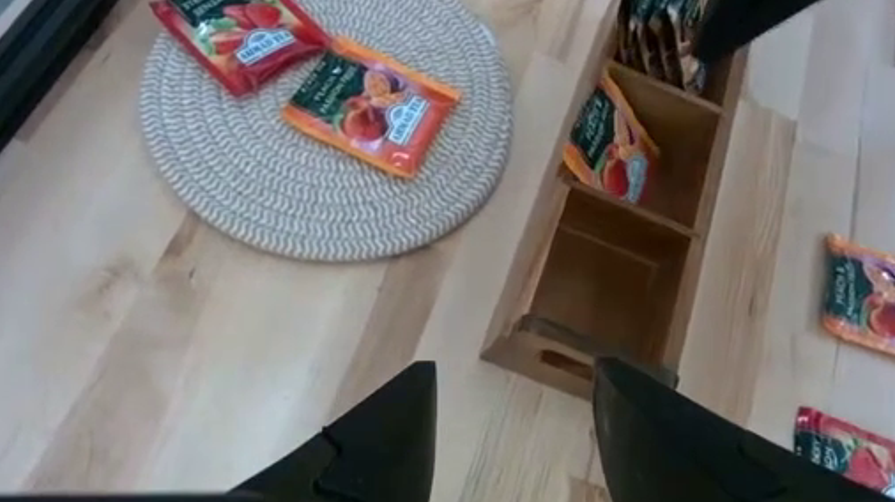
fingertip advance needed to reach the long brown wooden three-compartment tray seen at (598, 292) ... 18.7 centimeters
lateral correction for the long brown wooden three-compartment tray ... Right
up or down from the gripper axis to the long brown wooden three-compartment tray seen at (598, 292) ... Down
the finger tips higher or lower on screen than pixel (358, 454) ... Higher
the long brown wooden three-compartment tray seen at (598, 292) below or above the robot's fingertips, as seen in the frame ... Above
